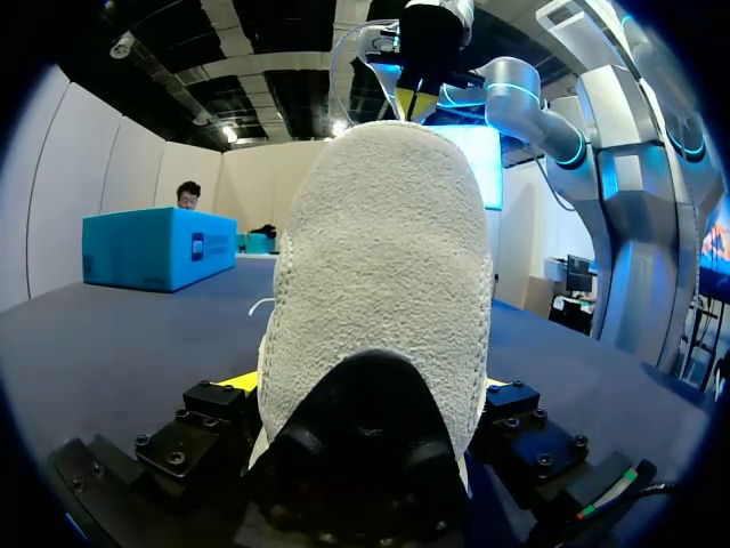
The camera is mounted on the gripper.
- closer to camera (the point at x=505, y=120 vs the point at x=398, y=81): The point at x=398, y=81.
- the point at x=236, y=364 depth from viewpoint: 15.8 cm.
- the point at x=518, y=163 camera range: 282.0 cm.
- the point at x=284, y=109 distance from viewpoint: 362.0 cm.
